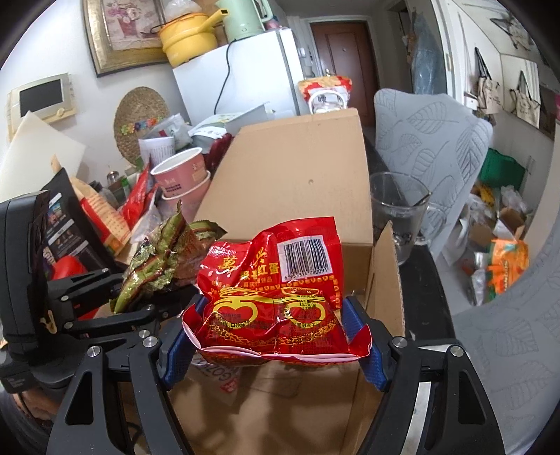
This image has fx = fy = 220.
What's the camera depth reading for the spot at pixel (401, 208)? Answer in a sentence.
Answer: The z-distance from the camera to the spot at pixel (401, 208) is 0.20 metres.
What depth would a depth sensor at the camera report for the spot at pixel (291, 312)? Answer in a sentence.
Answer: The photo places the spot at pixel (291, 312) at a depth of 0.09 metres.
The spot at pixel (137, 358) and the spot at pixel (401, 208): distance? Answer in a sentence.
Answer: The segment joining the spot at pixel (137, 358) and the spot at pixel (401, 208) has a length of 0.24 metres.
